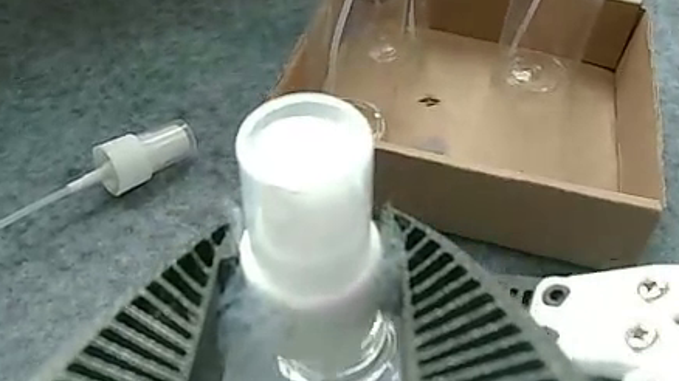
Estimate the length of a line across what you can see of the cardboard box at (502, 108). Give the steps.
Physical span ≈ 12.4 cm
Edge pixels: (403, 87), (660, 143)
Span in pixels = √((660 − 403)² + (143 − 87)²) = 263 px
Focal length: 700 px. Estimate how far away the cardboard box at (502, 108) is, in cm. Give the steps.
Distance = focal length × physical span / span in pixels = 700 × 12.4 / 263 = 33.0 cm
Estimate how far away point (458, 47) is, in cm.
39.0
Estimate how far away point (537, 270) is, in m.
0.284
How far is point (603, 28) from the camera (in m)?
0.369
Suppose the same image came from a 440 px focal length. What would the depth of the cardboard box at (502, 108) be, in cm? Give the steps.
Distance = focal length × physical span / span in pixels = 440 × 12.4 / 263 = 20.7 cm
